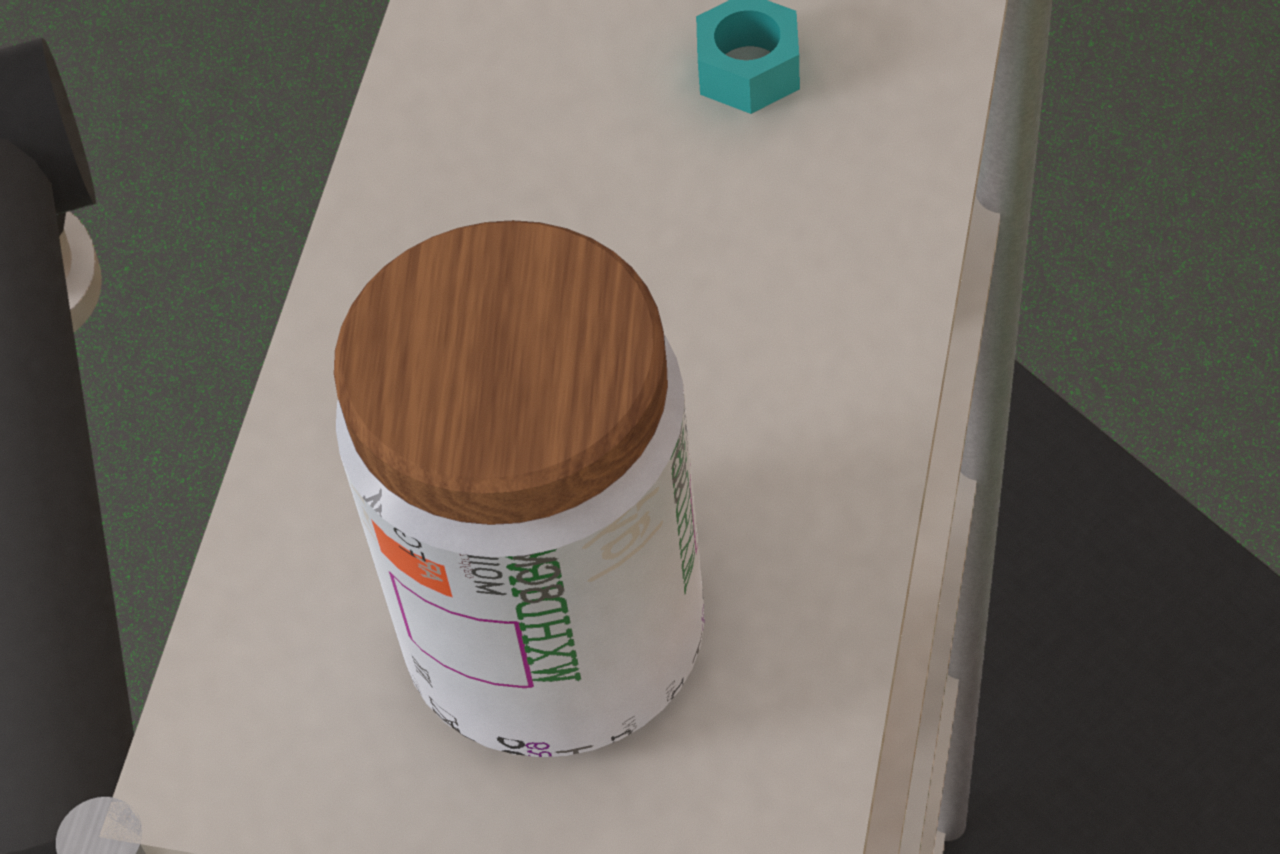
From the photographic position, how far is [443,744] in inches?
21.00

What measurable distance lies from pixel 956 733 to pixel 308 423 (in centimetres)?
61.4

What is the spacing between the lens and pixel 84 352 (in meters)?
2.47

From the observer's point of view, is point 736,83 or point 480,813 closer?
point 480,813

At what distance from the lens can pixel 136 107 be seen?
264.5 centimetres

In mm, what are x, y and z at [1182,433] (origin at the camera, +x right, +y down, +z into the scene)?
(515, 6, 2329)

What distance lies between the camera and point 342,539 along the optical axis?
1.850ft

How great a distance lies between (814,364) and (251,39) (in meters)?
2.20

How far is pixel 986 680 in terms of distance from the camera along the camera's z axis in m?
1.28

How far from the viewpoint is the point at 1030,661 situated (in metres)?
1.29

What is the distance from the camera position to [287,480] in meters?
0.57

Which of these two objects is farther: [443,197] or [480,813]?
[443,197]

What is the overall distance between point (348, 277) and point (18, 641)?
29.4cm

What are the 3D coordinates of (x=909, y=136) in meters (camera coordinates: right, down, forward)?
(0.068, -0.073, 0.618)

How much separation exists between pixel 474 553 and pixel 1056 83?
2.21m

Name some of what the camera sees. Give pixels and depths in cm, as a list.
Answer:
- jar [524,484]: 43.9 cm

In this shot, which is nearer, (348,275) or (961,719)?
(348,275)

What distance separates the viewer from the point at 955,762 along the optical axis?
1161 mm
